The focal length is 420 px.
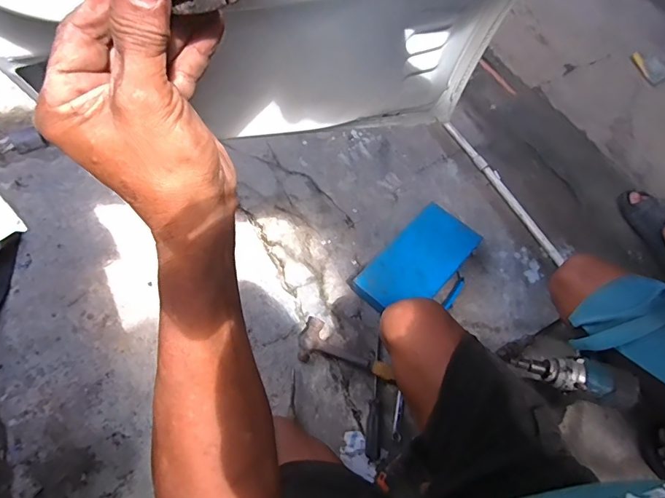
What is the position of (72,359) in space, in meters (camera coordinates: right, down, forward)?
(-0.523, 0.222, 0.830)

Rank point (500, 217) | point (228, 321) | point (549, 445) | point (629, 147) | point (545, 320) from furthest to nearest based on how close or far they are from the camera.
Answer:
point (629, 147), point (500, 217), point (545, 320), point (549, 445), point (228, 321)

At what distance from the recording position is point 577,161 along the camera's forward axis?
3.884 ft

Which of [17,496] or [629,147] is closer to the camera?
[17,496]

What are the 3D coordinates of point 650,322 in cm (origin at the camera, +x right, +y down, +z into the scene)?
(47.1, 10.9, 63.9)

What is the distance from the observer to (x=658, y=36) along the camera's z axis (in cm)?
145.3

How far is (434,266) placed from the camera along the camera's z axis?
3.108ft

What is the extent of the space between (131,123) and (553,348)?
3.040 ft

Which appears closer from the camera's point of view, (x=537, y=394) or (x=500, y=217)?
(x=537, y=394)

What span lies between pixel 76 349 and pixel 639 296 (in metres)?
1.02

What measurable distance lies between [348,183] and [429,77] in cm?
66.5

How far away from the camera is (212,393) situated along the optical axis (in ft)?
0.84

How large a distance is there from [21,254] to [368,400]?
825mm

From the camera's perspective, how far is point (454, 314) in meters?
0.94

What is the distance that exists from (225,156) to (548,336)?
0.91m

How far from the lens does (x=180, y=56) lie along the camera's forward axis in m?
0.23

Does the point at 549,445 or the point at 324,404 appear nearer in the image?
the point at 549,445

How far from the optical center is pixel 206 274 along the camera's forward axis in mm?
235

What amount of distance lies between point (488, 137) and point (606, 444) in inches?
31.71

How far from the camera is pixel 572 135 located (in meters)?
1.24

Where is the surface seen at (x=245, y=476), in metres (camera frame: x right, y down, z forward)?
(-0.057, 0.149, 0.274)

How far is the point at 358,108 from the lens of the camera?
16.86 inches

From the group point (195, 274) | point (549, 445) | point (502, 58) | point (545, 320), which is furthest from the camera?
point (502, 58)
